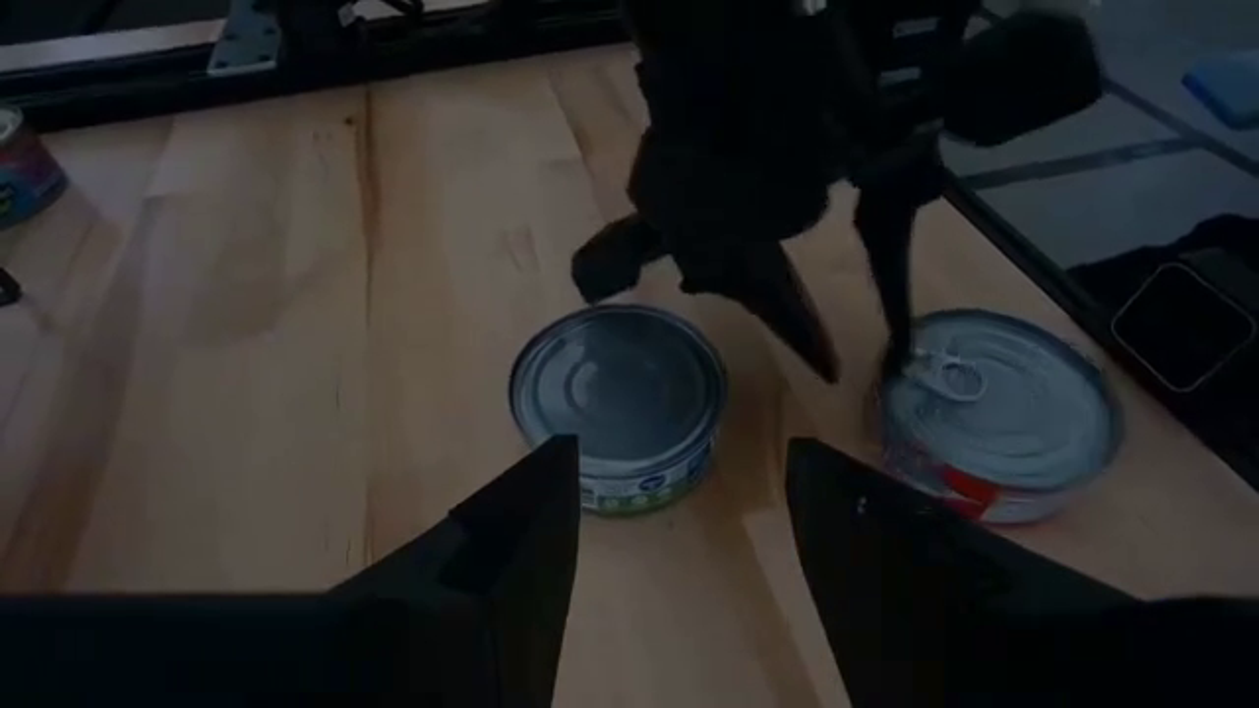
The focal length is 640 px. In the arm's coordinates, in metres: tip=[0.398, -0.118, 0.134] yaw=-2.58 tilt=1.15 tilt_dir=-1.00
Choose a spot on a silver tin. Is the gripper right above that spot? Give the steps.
Silver tin: pixel (618, 372)
Spot straight below the gripper: below the picture
Error right in the picture ~ -0.020 m
Error up in the picture ~ 0.117 m
Picture right, in the arm's axes = (cos(yaw), sin(yaw)) = (cos(-2.58), sin(-2.58)) = (-0.846, -0.533)
Picture up, in the arm's axes = (-sin(yaw), cos(yaw)) = (0.533, -0.846)
Move = error right * picture right + error up * picture up = -0.020 * (-0.846, -0.533) + 0.117 * (0.533, -0.846) = (0.079, -0.088) m
Goal = tip + move = (0.398, -0.118) + (0.079, -0.088) = (0.477, -0.206) m
Distance to move = sqrt(0.079**2 + (-0.088)**2) = 0.118 m
Lined up (within 0.02 m)? 0.118 >= 0.02, so no
